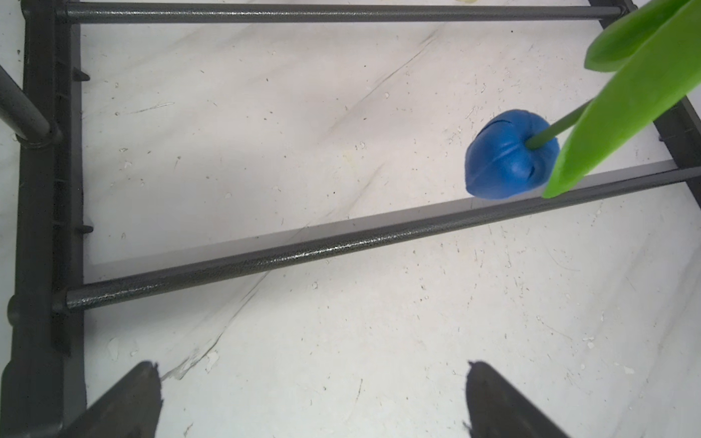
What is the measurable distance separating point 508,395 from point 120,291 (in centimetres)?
19.1

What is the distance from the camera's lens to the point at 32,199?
171mm

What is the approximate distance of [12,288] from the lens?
6.98 inches

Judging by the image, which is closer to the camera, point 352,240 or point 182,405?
point 182,405

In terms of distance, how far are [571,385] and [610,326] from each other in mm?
63

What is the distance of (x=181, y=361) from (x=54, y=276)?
0.082 m

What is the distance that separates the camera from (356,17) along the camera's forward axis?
29.6 cm

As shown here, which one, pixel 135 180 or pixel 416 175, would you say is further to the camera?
pixel 416 175

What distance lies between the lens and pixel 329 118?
0.270 m

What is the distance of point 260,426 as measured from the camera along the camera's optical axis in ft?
0.673

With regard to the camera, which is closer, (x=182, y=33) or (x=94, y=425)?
(x=94, y=425)

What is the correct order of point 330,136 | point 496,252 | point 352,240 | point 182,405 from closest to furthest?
point 182,405
point 352,240
point 330,136
point 496,252

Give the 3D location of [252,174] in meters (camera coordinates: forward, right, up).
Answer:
(0.238, -0.072, 0.031)

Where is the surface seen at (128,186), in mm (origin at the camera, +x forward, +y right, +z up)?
(209, -148, 21)

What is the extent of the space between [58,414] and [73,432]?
133 mm

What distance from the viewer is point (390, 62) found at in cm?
30.4

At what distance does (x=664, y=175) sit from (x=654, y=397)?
18.9cm

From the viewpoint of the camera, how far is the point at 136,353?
192mm

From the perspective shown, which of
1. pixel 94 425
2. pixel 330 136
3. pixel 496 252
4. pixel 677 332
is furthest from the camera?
pixel 677 332

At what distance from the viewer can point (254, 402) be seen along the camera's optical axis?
0.207m

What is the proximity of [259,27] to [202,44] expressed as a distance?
51 mm

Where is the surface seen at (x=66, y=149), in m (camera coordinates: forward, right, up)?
(0.187, -0.174, 0.040)

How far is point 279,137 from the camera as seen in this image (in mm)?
252
